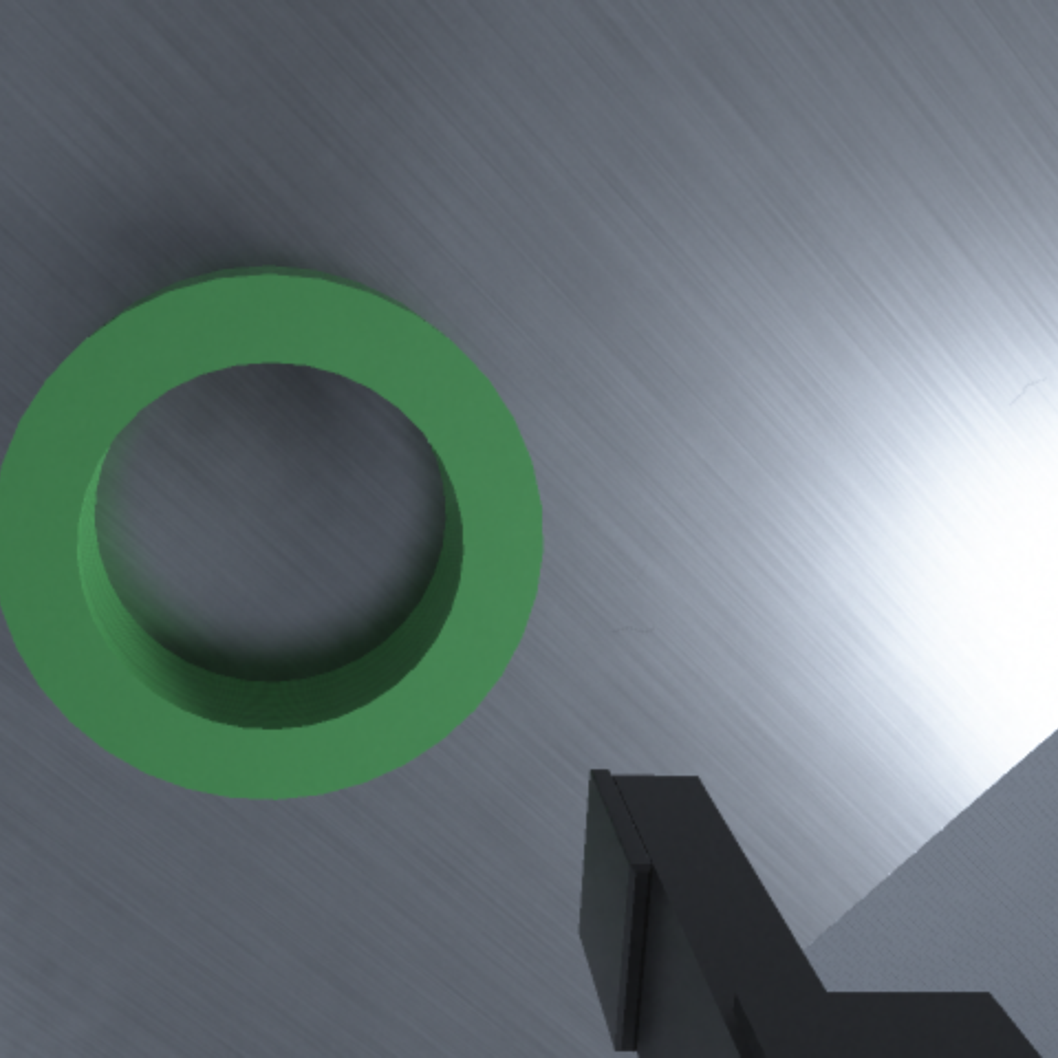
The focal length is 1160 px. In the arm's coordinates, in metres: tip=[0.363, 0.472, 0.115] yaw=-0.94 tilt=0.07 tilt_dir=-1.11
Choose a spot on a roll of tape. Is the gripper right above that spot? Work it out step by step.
Roll of tape: at (228, 713)
Going straight down, the gripper lands at: (260, 513)
Gap right in the image ≈ -0.008 m
Gap up in the image ≈ -0.039 m
Image right, in the arm's axes = (cos(yaw), sin(yaw)) = (cos(-0.94), sin(-0.94)) = (0.590, -0.808)
Image up, in the arm's axes = (-sin(yaw), cos(yaw)) = (0.808, 0.590)
Move = gap right · image right + gap up · image up = -0.008 · (0.590, -0.808) + (-0.039) · (0.808, 0.590) = (-0.036, -0.017) m
Goal = tip + move = (0.363, 0.472) + (-0.036, -0.017) = (0.327, 0.455) m
Length of the move = √((-0.036)² + (-0.017)²) = 0.040 m
Lined up (within 0.02 m)? 0.040 ≥ 0.02, so no
